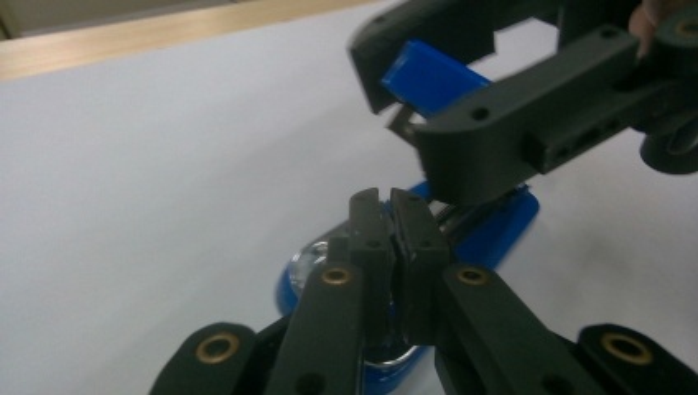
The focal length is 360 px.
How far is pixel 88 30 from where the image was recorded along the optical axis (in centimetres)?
29.5

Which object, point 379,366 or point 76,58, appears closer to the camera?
point 379,366

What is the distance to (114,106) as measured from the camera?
0.20 meters

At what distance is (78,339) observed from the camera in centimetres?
11.5

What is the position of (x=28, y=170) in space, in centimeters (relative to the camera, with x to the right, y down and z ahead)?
(-14.4, -1.2, 15.9)

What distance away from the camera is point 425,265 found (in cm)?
6.3

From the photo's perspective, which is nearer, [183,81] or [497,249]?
[497,249]

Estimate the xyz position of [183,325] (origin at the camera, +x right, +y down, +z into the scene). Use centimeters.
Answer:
(-5.7, 4.4, 12.3)

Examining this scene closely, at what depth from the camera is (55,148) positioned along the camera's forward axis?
0.17 meters

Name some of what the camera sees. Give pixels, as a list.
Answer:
- metal plate (308, 260)

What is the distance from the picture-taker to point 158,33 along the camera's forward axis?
31.1 cm

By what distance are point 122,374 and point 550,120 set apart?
135mm

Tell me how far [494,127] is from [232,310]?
109mm

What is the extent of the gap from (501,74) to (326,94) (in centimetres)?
16.2

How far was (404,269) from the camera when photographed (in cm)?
6.5

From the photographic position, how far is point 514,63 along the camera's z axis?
326 mm

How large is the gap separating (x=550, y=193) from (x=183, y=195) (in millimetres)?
195
